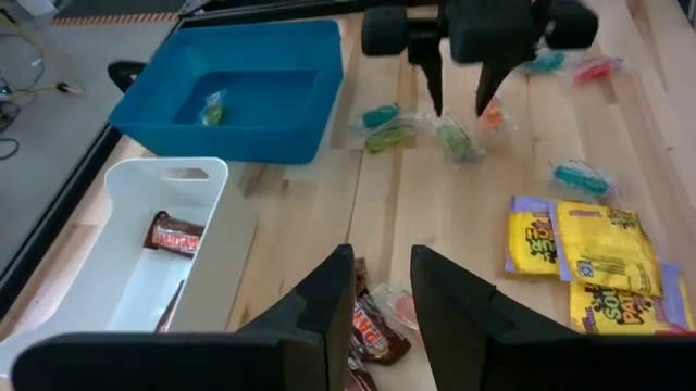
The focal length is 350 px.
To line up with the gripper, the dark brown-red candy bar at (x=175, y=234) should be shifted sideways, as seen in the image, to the right.
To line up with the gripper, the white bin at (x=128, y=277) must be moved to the right in this image.
